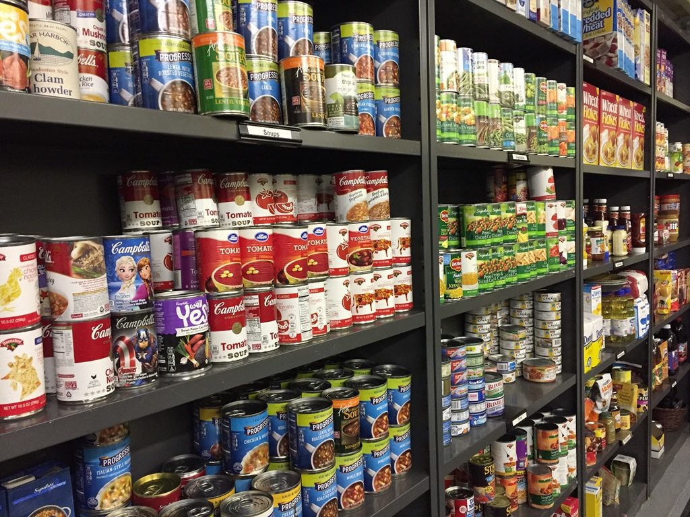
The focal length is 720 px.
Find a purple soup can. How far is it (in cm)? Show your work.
Position in the image: (182, 334)
Endpoints: (179, 291), (184, 377)
Span in the image = √((184 − 179)² + (377 − 291)²) = 86 px
Real span ≈ 11.0 cm
Depth = focal length × real span / span in the image = 720 × 11.0 / 86 = 92.1 cm
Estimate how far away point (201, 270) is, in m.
0.961
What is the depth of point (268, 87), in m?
1.012
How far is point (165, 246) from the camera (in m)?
0.998
